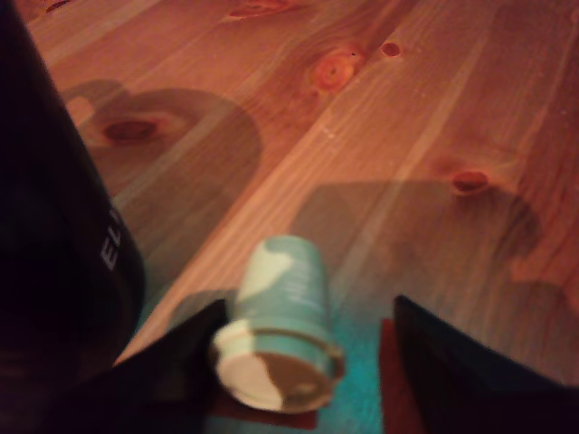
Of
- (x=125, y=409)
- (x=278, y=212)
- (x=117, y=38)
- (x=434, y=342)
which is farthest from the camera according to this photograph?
(x=117, y=38)

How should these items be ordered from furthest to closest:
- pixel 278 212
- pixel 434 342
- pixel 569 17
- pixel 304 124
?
pixel 569 17 > pixel 304 124 > pixel 278 212 > pixel 434 342

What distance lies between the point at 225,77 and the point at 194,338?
0.15m

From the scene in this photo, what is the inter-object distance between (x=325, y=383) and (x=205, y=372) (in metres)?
0.03

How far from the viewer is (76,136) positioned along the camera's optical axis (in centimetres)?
9.8

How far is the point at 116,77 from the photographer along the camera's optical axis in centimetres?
21.2

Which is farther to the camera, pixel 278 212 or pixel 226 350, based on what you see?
pixel 278 212

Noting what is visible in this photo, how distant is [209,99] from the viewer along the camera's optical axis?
8.04 inches

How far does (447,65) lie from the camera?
22.7 cm

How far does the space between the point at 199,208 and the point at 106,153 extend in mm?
53

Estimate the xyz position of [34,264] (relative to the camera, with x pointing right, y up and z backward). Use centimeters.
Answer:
(-5.2, -1.0, -8.4)

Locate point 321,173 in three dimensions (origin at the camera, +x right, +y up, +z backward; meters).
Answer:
(0.014, 0.019, -0.177)

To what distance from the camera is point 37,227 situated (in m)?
0.08

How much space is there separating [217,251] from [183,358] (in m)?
0.06

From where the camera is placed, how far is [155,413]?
0.09 meters

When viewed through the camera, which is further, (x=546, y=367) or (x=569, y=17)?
(x=569, y=17)

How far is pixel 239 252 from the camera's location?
0.15 m

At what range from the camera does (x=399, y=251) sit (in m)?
0.15

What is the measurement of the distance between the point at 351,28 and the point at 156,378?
22.7cm

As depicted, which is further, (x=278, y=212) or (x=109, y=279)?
(x=278, y=212)

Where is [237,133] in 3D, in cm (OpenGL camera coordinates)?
(-2.4, 3.9, -19.0)

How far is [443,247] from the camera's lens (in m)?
0.15

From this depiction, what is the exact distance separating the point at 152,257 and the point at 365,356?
0.08m
